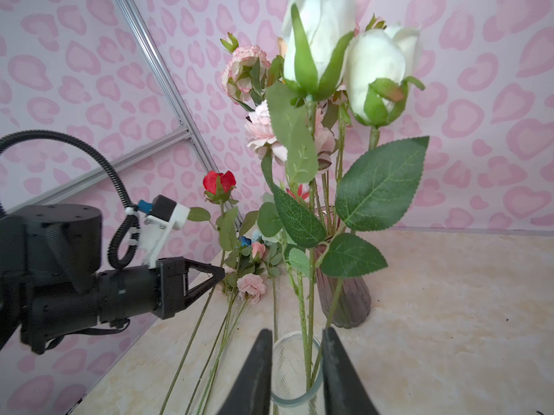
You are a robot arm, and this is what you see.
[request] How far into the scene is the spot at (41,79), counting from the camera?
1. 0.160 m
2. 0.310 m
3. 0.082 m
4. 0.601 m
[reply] 4.
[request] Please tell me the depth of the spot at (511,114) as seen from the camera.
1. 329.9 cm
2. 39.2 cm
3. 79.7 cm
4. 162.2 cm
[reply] 2.
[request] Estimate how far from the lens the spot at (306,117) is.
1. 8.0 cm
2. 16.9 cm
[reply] 2.
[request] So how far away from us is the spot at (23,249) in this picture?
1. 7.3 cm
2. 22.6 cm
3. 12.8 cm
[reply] 2.
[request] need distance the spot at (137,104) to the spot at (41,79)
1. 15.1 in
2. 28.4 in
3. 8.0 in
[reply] 3.
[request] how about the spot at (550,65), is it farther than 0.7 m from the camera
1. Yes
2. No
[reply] 2.
